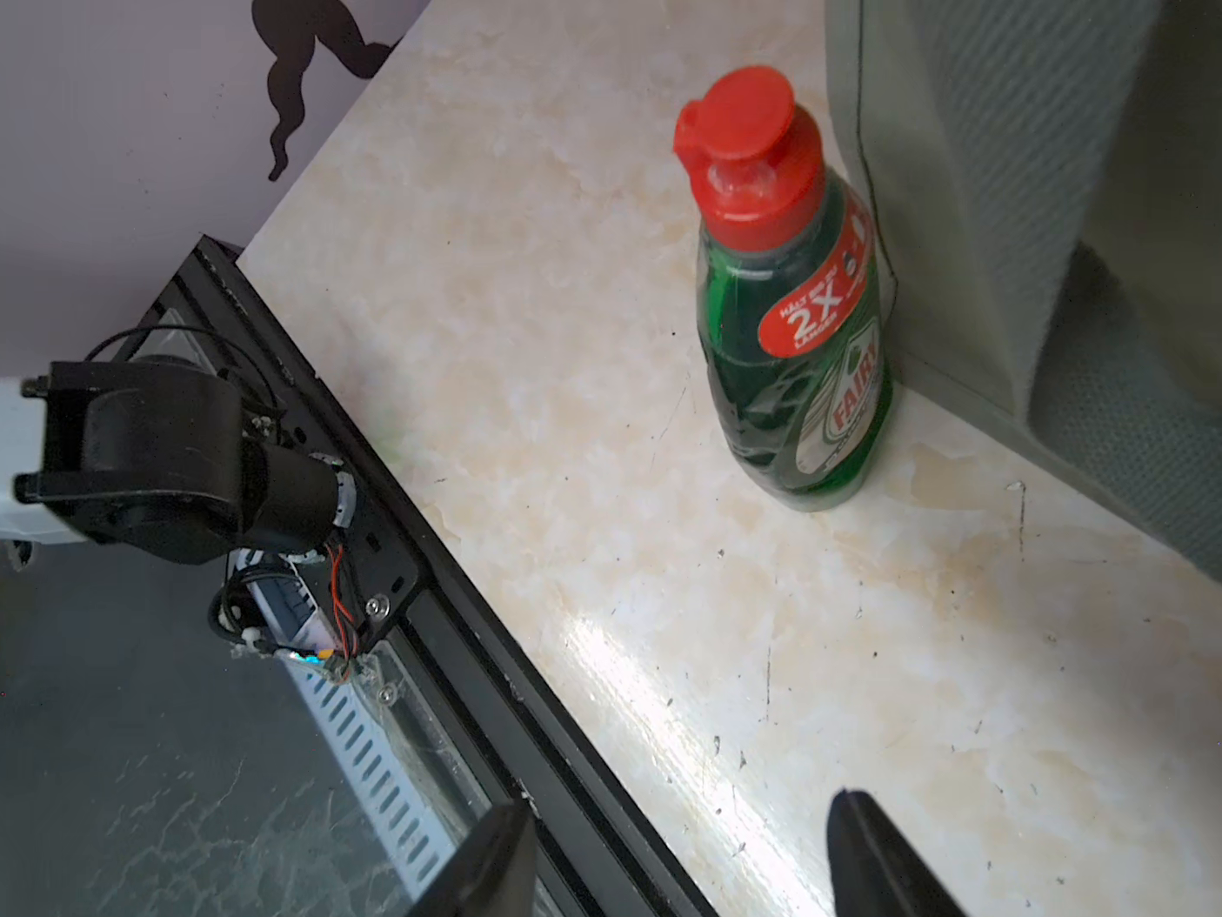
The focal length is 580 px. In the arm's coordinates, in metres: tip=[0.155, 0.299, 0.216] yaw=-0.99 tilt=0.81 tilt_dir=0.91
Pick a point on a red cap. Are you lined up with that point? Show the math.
Red cap: at (744, 140)
Going straight down, the gripper lands at: (823, 737)
Gap right in the image ~ 0.014 m (as if seen from straight overhead; perspective puts the point's pixel left of the landing spot)
Gap up in the image ~ 0.122 m
Image right, in the arm's axes = (cos(yaw), sin(yaw)) = (cos(-0.99), sin(-0.99)) = (0.549, -0.836)
Image up, in the arm's axes = (-sin(yaw), cos(yaw)) = (0.836, 0.549)
Move = gap right * image right + gap up * image up = 0.014 * (0.549, -0.836) + 0.122 * (0.836, 0.549) = (0.110, 0.055) m
Target = tip + move = (0.155, 0.299) + (0.110, 0.055) = (0.265, 0.354) m
Distance to move = sqrt(0.110**2 + 0.055**2) = 0.123 m
Lined up (within 0.02 m)? 0.123 >= 0.02, so no
